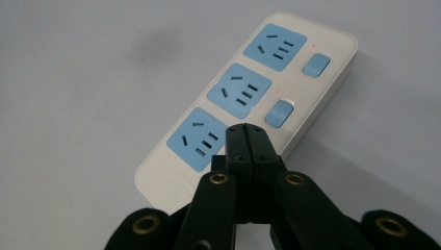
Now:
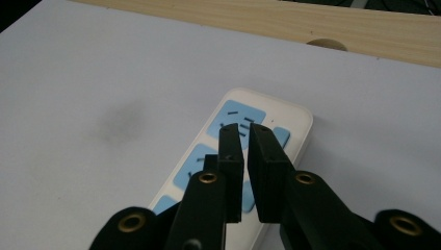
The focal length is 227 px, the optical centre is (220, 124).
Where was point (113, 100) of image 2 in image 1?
[149, 25]
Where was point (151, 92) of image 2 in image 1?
[187, 18]
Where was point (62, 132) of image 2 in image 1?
[100, 53]
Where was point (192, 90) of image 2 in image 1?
[230, 18]
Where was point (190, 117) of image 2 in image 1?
[225, 44]
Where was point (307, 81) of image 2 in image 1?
[356, 15]
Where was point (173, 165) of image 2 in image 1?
[204, 88]
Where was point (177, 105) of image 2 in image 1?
[212, 33]
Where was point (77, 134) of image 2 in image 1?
[113, 55]
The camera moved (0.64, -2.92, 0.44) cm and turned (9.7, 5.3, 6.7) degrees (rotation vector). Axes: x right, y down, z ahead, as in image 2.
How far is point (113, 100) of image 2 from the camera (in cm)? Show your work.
Same point in image 1: (149, 25)
Lens distortion: small
Without the rotation = (149, 25) rotated by (-9.7, -5.3, -6.7) degrees = (121, 75)
Parallax in y = 75 − 100 = -25 px
Pixels from centre = 75 − 124 = -49 px
Depth = (focal length × move down − pixels from centre × move ahead) ÷ parallax = (227 × (-2.92) − (-49) × 0.44) ÷ (-25) = (-662.84 − (-21.56)) ÷ (-25) = -641.28 ÷ (-25) = 25.7 cm
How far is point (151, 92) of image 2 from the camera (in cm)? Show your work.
Same point in image 1: (187, 18)
Lens distortion: small
Without the rotation = (187, 18) rotated by (-9.7, -5.3, -6.7) degrees = (158, 66)
Parallax in y = 66 − 92 = -26 px
Pixels from centre = 66 − 124 = -58 px
Depth = (focal length × move down − pixels from centre × move ahead) ÷ parallax = (227 × (-2.92) − (-58) × 0.44) ÷ (-26) = (-662.84 − (-25.52)) ÷ (-26) = -637.32 ÷ (-26) = 24.5 cm
